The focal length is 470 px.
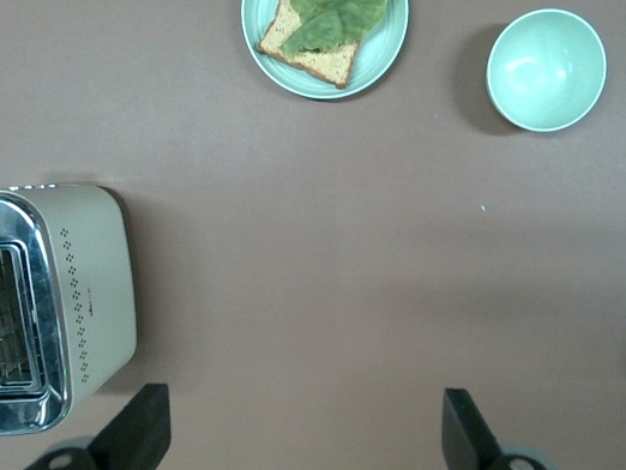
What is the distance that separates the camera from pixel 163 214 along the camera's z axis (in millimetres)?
623

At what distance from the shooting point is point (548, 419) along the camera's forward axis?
62.4 cm

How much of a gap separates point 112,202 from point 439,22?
1.533 feet

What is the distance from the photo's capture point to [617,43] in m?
0.55

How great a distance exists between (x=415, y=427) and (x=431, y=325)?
0.15 m

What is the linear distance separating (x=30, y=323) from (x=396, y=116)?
1.532 feet

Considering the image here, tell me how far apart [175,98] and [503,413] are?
608 millimetres

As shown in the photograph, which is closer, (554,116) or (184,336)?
(554,116)

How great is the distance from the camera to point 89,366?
0.52 metres

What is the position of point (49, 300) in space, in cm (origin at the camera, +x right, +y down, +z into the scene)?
(-25.8, 6.4, 46.6)

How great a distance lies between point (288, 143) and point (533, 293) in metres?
0.38

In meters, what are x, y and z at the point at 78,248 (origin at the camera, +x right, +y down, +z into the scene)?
(-0.252, 0.015, 0.510)

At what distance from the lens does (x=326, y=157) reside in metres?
0.60

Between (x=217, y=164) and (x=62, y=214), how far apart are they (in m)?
0.19

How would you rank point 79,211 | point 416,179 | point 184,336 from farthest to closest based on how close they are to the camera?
point 184,336, point 416,179, point 79,211

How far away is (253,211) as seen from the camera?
0.61 metres

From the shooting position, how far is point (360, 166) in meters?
0.60

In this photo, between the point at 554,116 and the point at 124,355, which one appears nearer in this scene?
the point at 554,116

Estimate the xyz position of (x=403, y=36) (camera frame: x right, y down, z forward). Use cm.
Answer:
(10.9, -23.9, 55.5)

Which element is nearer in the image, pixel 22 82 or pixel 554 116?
pixel 554 116

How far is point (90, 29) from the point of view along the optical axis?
1.957 ft

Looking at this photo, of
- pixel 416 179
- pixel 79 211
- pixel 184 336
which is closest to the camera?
pixel 79 211

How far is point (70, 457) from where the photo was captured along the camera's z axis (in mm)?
108
